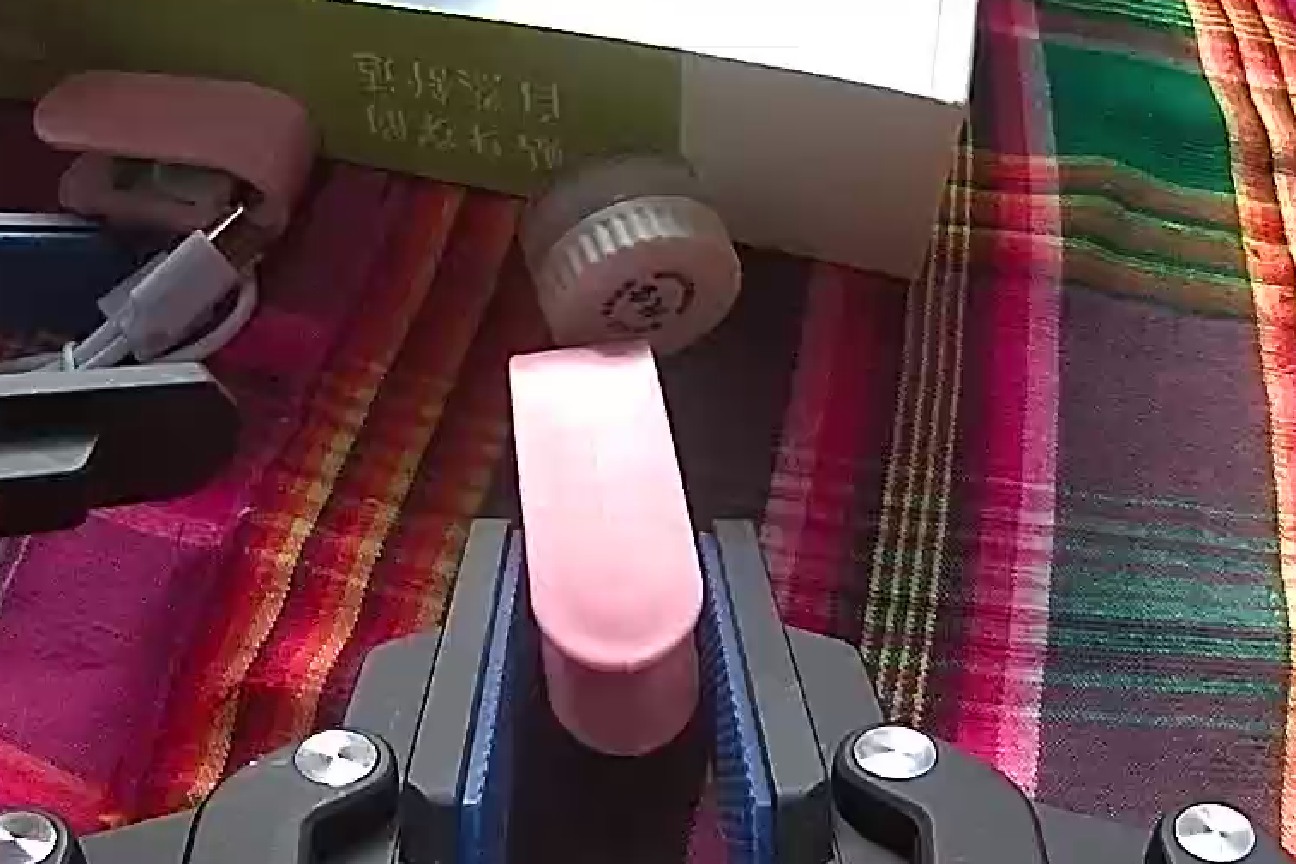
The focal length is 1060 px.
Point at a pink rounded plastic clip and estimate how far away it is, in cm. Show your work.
Pixel: (597, 528)
Edge pixels: (527, 562), (694, 540)
Size in pixels = sqrt((694 - 527)**2 + (562 - 540)**2) = 168 px
Real size ~ 1.7 cm
Depth = focal length * real size / size in pixels = 1060 * 1.7 / 168 = 10.7 cm
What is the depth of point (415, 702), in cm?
8.8
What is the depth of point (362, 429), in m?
0.14
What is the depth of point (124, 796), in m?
0.11
